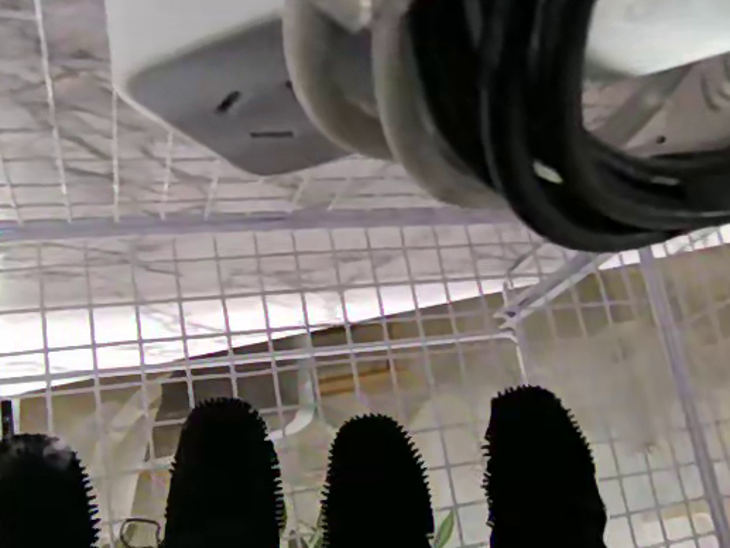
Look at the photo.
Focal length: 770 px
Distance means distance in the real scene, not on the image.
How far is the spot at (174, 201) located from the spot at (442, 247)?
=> 14.2 centimeters.
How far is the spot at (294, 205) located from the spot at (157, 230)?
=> 5.4 centimeters.
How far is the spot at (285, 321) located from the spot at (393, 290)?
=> 6.7 centimeters.
